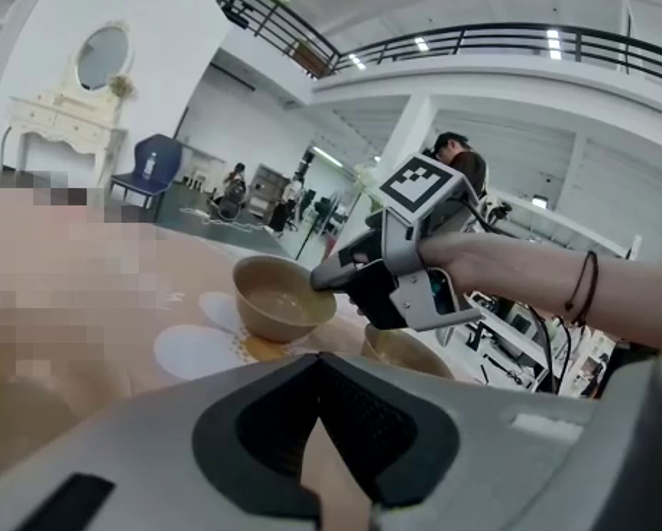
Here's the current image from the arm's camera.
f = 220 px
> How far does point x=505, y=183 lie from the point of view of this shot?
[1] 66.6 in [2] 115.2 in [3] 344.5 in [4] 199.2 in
[2]
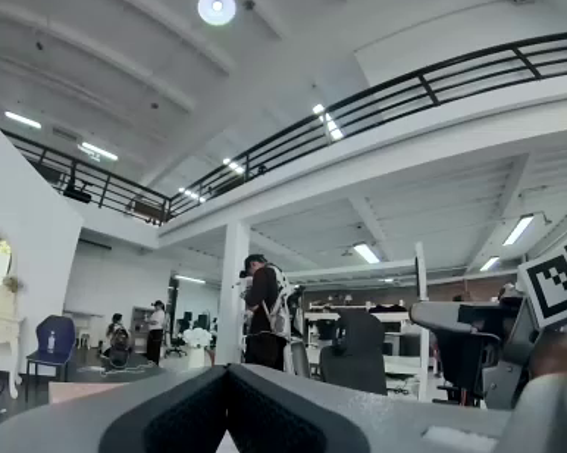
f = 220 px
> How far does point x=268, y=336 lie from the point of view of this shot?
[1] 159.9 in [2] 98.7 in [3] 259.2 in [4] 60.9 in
[4]
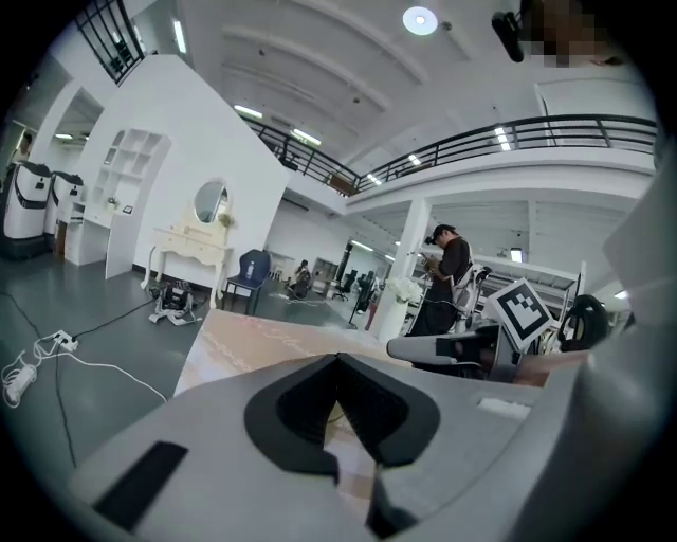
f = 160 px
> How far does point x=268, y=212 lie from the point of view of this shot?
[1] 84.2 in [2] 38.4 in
[1]
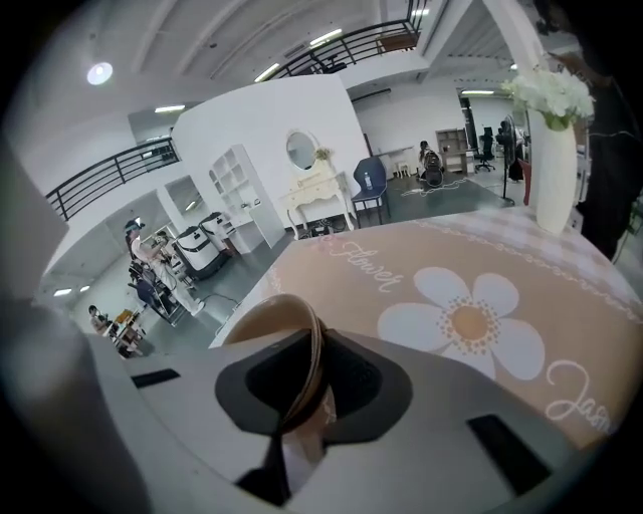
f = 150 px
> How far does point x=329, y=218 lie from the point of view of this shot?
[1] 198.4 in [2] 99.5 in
[2]
